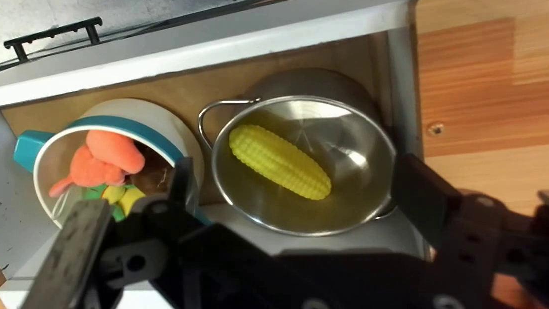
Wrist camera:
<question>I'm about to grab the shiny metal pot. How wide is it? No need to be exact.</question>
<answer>0.12 meters</answer>
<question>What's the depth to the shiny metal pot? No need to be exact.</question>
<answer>0.22 meters</answer>
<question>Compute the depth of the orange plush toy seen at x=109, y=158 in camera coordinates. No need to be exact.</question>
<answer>0.26 meters</answer>
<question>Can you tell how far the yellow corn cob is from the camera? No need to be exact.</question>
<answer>0.27 meters</answer>
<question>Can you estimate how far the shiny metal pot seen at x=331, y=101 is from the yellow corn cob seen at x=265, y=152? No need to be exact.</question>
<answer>0.07 meters</answer>
